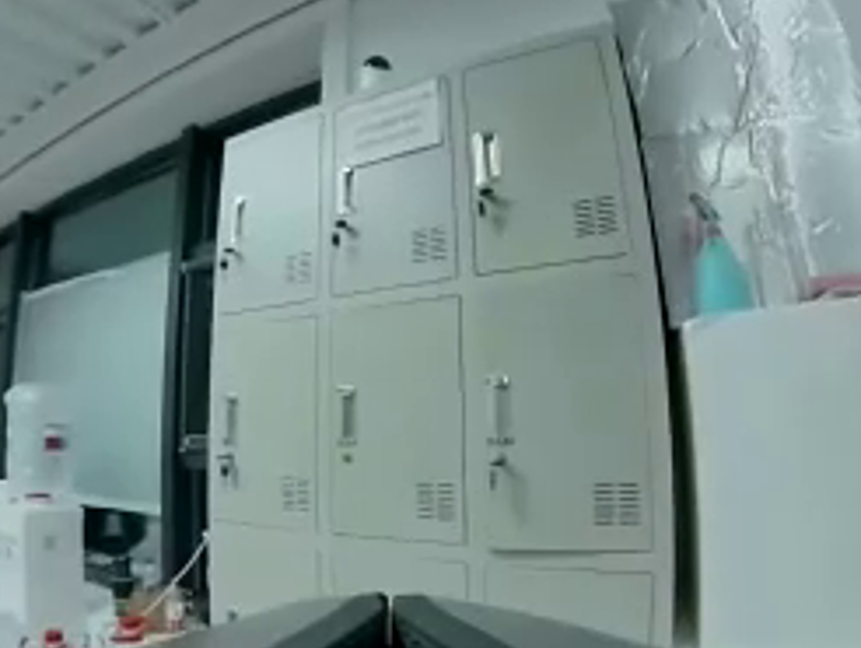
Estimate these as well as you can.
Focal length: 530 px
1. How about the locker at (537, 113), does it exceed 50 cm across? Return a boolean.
false
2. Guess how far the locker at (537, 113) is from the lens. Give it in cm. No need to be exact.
90 cm.
